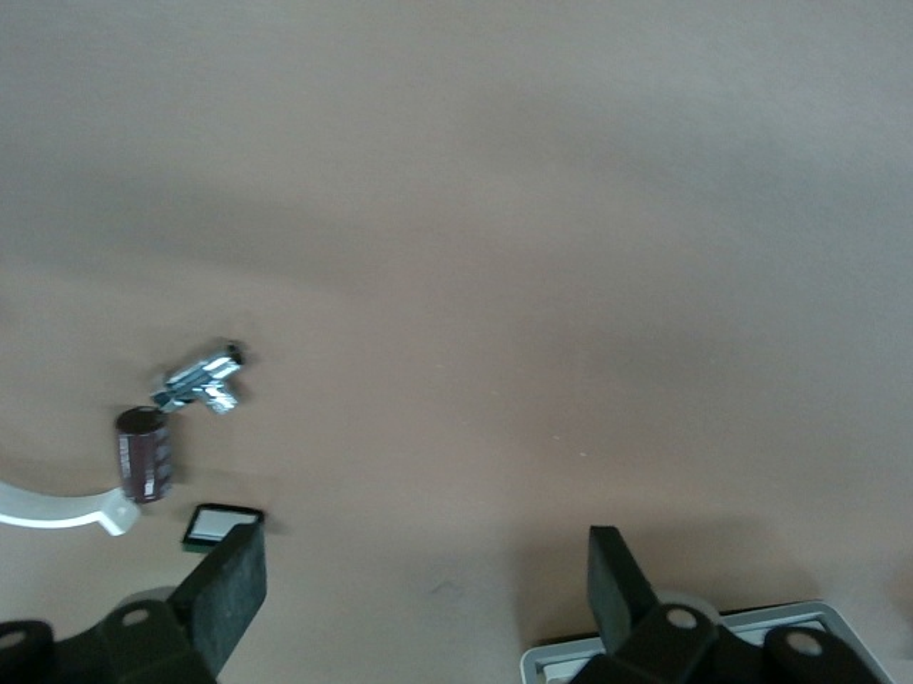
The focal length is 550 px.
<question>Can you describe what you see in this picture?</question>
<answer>Two black gripper fingers reach over a pale surface, with a shiny metal fitting, a dark cylinder, a curved white piece and a small dark-edged rectangular item on the left, and a grey-rimmed object partly hidden at the lower right.</answer>
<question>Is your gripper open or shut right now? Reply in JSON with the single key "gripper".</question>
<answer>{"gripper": "open"}</answer>
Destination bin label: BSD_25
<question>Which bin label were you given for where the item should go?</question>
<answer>The item should go to the bin labelled BSD_25.</answer>
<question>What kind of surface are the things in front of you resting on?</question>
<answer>They are resting on a plain, smooth, beige-grey surface.</answer>
<question>How long is it, the dark cylinder at (144, 453) in cm? Just the number.</question>
<answer>6.6</answer>
<question>I want to know how far the dark cylinder at (144, 453) is from the camera. Give it in cm. Just the number.</question>
<answer>35.4</answer>
